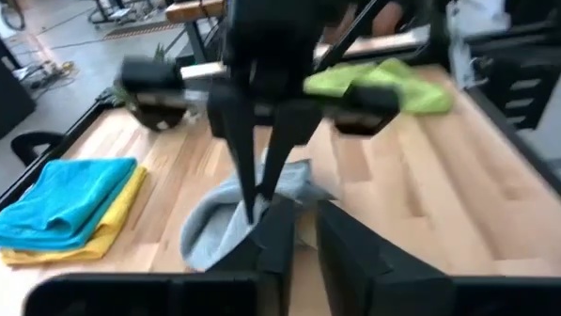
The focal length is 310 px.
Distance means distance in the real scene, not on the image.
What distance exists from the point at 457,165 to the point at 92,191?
48.1 centimetres

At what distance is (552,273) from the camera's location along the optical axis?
266mm

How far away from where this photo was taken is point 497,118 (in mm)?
444

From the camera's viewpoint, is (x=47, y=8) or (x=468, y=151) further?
(x=47, y=8)

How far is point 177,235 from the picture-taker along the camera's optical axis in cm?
37.9

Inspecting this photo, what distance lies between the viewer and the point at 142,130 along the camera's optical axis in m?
0.606

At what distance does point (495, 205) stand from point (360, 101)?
247 mm

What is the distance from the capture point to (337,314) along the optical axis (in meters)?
0.078

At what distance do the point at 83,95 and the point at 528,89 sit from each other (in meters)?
3.728

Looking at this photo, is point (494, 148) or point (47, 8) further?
point (47, 8)

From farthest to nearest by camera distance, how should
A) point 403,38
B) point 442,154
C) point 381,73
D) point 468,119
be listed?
point 403,38, point 381,73, point 468,119, point 442,154

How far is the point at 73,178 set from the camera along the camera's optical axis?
1.515 ft

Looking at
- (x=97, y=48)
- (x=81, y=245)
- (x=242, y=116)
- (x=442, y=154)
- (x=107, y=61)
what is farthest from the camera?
(x=97, y=48)

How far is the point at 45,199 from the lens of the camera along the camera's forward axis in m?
0.439

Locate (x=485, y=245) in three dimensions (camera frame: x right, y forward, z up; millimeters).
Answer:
(203, 297, -87)

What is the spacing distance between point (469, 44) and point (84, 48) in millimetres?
5396

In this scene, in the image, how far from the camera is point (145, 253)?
14.35 inches

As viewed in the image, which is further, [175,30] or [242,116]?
[175,30]

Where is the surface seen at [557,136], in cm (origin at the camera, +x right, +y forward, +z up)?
(152.6, 165.0, 11.6)

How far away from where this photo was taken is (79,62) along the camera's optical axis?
412.5 cm

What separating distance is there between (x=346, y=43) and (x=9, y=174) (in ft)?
9.082

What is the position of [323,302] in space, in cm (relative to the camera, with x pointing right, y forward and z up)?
(4.0, 28.2, -13.5)

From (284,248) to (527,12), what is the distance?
2.676 feet
